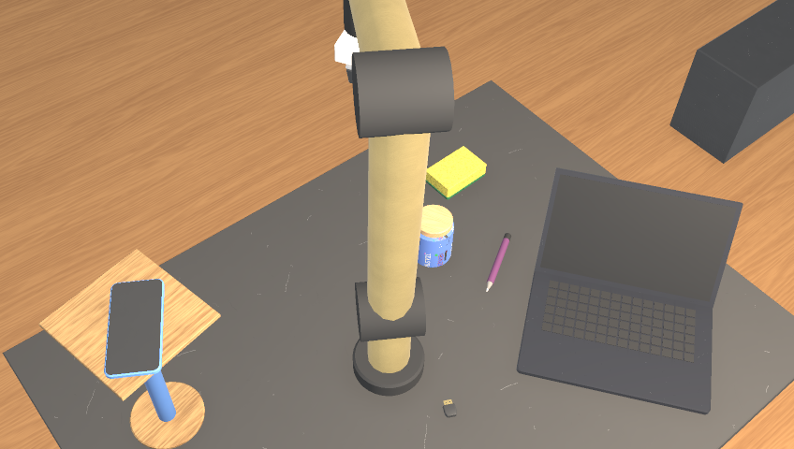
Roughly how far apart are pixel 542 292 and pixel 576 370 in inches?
6.57

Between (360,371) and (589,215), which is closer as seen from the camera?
(360,371)

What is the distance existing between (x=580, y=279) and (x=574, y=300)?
0.166ft

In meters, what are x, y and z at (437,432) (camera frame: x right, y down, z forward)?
(0.066, 0.339, 1.426)

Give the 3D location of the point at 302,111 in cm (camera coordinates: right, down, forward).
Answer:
(-32.8, -39.4, 305.5)

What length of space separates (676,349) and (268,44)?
86.57 inches

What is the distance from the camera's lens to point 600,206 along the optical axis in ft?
5.120

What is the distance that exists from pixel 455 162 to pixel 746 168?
156.9 cm

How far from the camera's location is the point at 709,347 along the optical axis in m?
1.525

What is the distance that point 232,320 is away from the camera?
5.098 ft

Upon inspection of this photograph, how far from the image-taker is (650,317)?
1562 mm

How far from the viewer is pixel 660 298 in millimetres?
1588

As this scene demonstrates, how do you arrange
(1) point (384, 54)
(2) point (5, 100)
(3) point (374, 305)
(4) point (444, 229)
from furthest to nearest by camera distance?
(2) point (5, 100), (4) point (444, 229), (3) point (374, 305), (1) point (384, 54)

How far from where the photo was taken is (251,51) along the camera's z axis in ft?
10.670

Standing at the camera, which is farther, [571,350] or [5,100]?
[5,100]

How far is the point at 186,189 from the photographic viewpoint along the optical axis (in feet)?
9.242

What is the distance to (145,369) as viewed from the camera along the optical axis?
1151 mm
